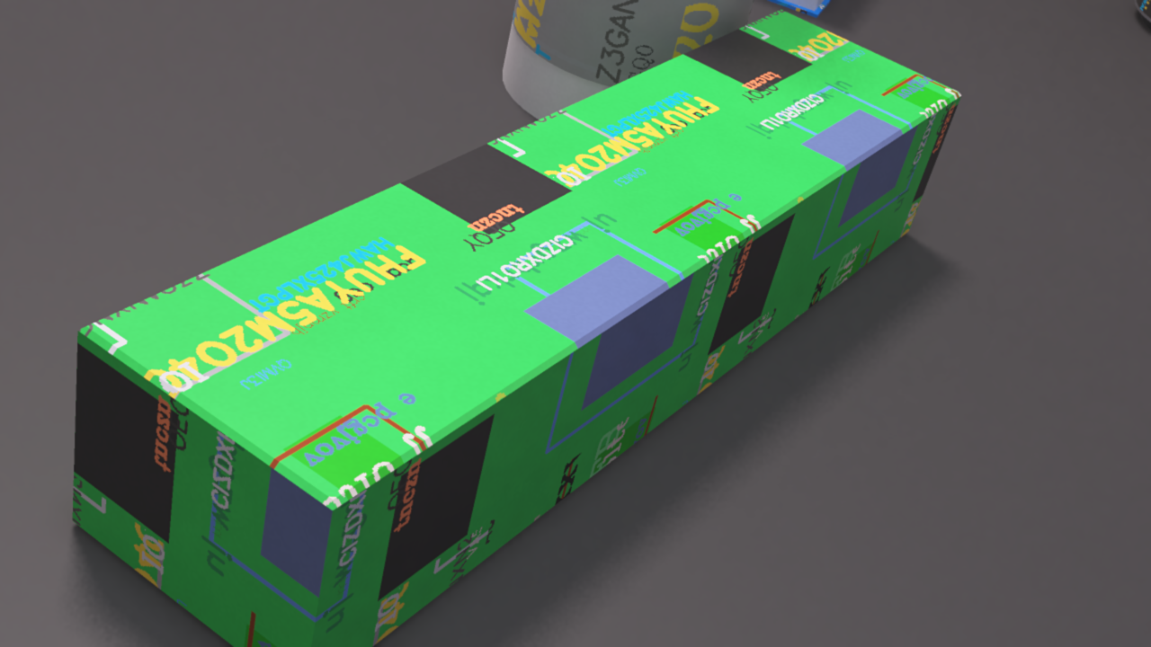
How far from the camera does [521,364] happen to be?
224 mm

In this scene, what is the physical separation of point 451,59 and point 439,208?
0.455 ft

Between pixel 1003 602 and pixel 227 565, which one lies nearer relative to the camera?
pixel 227 565

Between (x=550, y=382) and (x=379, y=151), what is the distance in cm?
12.7

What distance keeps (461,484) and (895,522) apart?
0.090 meters

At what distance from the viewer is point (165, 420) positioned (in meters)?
0.207

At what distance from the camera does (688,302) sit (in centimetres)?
26.1

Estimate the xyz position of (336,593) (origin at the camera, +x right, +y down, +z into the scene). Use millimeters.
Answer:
(-32, 36, 205)

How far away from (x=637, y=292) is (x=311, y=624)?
7.6 cm

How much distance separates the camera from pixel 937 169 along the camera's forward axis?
391mm

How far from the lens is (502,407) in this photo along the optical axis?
220 millimetres

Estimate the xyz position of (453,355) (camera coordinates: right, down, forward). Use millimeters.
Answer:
(-18, 5, 223)

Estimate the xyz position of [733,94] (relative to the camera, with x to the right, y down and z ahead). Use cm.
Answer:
(3.2, -4.7, 31.4)

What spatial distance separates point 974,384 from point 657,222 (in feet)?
0.288

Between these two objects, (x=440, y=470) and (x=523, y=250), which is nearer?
(x=440, y=470)

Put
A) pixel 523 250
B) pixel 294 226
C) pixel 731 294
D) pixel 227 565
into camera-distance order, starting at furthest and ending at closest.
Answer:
1. pixel 294 226
2. pixel 731 294
3. pixel 523 250
4. pixel 227 565

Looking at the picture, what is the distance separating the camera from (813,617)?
24.8 centimetres

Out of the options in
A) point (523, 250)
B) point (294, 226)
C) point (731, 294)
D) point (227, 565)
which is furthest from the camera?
point (294, 226)

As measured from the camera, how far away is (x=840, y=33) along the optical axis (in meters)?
0.451

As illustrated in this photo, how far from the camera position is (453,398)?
0.215 metres

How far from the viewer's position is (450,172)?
0.870 feet

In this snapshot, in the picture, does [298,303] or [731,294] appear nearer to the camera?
[298,303]

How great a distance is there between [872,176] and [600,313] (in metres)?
0.098
